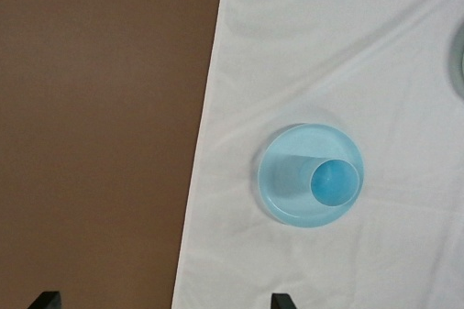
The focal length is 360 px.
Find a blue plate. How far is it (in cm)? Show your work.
Position in the image: (308, 138)
Edges: (310, 124), (310, 226)
Apparent span = 226 − 124 = 102 px
Real span ≈ 18.4 cm
Distance from the camera = focal length × real span / apparent span = 360 × 18.4 / 102 = 64.9 cm
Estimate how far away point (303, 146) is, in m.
0.618
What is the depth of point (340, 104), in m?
0.606
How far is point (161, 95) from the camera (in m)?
0.607
